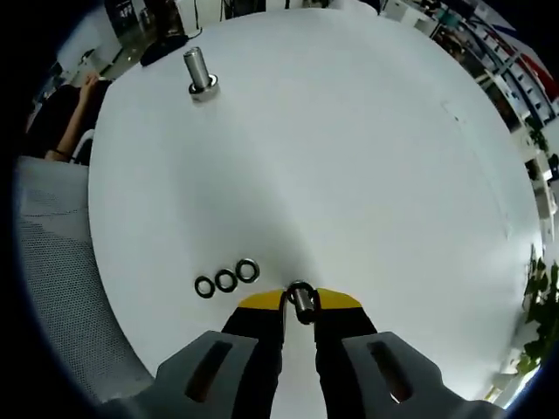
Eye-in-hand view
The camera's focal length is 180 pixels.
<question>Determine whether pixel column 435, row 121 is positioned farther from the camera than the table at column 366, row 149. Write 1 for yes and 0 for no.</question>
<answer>1</answer>
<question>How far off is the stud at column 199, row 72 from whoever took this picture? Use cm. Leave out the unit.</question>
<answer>13.5</answer>
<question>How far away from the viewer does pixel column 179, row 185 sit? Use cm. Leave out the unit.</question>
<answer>14.5</answer>
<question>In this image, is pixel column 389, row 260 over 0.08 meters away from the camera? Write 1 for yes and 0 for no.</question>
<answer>1</answer>
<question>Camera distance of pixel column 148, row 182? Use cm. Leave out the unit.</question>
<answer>14.3</answer>
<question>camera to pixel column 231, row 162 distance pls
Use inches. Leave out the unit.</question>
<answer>6.0</answer>
